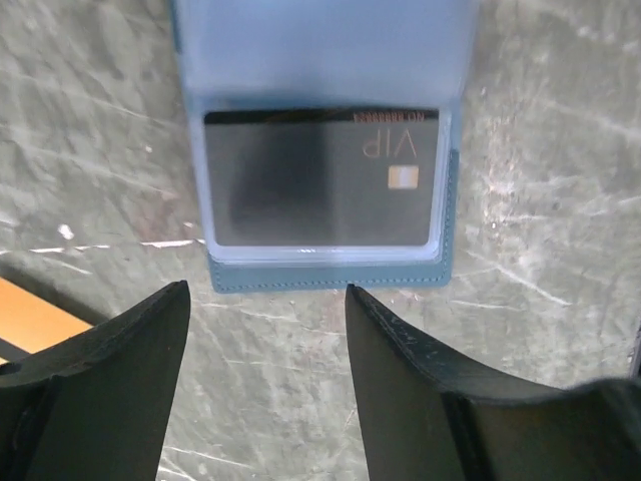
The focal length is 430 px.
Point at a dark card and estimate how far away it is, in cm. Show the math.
Location: (322, 174)
Edge pixels: (209, 177), (434, 177)
Size in the image = 434 - 209 = 225 px
Actual size ≈ 8.5 cm
Depth = focal length × actual size / size in the image = 430 × 8.5 / 225 = 16.2 cm
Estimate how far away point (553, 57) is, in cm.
15.1
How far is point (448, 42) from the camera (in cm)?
14.5
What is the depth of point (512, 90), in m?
0.157
